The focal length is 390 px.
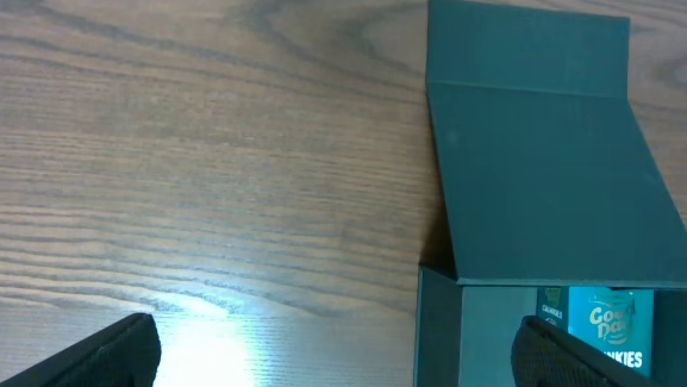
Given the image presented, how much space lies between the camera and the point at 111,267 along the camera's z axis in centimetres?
31.0

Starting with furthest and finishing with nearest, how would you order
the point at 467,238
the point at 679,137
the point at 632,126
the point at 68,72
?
the point at 679,137 > the point at 632,126 > the point at 68,72 > the point at 467,238

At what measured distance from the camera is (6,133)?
300 mm

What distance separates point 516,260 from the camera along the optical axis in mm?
277

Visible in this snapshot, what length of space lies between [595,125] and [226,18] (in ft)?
1.120

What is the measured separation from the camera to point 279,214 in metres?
0.331

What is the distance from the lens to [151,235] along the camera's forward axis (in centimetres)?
31.5

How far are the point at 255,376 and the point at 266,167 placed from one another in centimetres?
18.0

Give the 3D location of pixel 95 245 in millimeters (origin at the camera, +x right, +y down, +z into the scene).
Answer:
(-203, 43, 309)

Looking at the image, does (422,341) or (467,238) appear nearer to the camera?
(467,238)

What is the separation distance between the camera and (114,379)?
0.077m

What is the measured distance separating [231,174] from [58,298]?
17.2cm

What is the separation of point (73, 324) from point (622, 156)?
485mm

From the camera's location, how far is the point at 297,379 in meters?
0.331

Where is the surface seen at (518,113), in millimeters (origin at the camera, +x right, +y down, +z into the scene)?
(156, -71, 349)

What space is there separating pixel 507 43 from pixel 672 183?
0.215 metres

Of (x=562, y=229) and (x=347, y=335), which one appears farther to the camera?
(x=347, y=335)

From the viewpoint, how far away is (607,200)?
31.5 centimetres

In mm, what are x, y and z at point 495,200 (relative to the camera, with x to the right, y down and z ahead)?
(117, 6, 301)

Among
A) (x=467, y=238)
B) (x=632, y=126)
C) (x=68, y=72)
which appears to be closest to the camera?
(x=467, y=238)

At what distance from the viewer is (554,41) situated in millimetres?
369

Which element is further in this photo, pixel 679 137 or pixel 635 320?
pixel 679 137

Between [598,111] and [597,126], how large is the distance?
0.065ft
